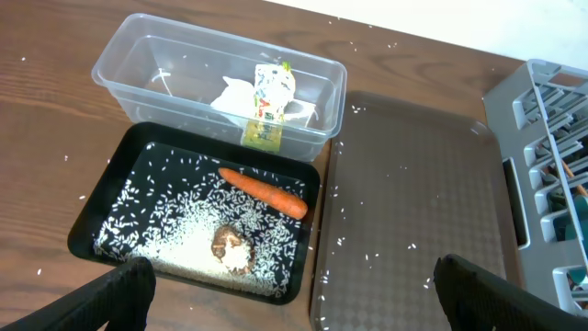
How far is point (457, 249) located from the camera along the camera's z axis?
0.438 m

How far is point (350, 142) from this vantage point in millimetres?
492

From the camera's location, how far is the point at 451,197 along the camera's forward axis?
18.71 inches

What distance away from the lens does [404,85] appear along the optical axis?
0.573m

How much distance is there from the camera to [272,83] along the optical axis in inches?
17.51

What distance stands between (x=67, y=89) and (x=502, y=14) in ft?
2.593

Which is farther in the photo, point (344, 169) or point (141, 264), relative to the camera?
point (344, 169)

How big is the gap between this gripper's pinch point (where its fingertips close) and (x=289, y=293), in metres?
0.298

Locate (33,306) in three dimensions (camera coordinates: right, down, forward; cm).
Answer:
(-29.4, 15.7, 33.1)

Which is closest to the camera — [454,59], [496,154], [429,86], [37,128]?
[37,128]

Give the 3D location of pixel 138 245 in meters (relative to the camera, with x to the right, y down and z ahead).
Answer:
(-0.198, 0.100, 0.372)

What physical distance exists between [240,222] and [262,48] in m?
0.251

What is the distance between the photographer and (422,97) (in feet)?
1.861

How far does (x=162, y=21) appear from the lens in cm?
42.0

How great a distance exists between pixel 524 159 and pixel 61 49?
2.518ft

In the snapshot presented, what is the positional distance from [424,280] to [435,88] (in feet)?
1.207

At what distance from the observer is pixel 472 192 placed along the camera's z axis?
1.590ft

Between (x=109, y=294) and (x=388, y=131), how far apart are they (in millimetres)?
493

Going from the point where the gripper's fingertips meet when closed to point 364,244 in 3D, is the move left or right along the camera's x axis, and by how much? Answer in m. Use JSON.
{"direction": "right", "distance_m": 0.096}

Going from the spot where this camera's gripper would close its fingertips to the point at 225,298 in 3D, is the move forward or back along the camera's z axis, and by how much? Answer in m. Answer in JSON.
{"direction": "forward", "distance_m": 0.269}

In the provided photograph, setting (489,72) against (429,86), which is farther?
(489,72)

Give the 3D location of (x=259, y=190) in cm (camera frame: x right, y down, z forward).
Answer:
(-5.0, 3.4, 40.7)

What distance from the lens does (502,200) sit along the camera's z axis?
0.480 m

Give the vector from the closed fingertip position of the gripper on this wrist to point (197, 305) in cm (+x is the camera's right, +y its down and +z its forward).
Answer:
(-11.7, 13.4, 26.1)

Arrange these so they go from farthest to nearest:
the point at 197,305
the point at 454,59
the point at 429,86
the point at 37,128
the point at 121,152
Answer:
1. the point at 454,59
2. the point at 429,86
3. the point at 37,128
4. the point at 121,152
5. the point at 197,305

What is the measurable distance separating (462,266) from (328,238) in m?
0.340

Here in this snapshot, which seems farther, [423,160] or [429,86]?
[429,86]
